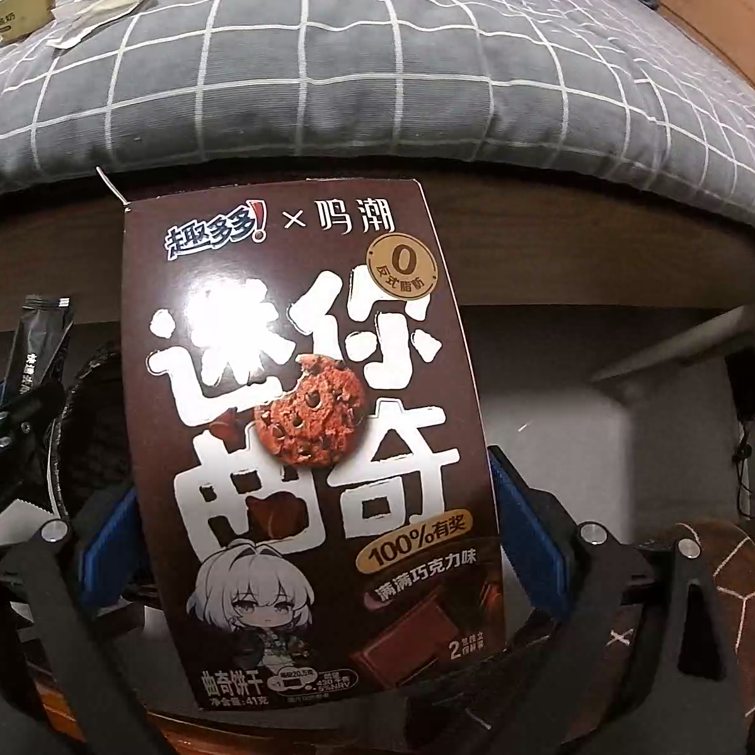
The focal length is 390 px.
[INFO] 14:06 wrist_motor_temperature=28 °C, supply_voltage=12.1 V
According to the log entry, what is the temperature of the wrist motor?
28 °C
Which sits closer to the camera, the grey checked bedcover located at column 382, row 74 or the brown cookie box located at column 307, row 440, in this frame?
the brown cookie box
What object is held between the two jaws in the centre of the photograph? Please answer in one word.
Box
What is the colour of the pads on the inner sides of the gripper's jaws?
The pads are blue.
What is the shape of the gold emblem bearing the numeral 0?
Round, like a circle
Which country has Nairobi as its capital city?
Kenya
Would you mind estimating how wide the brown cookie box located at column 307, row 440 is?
approx. 2.7 centimeters
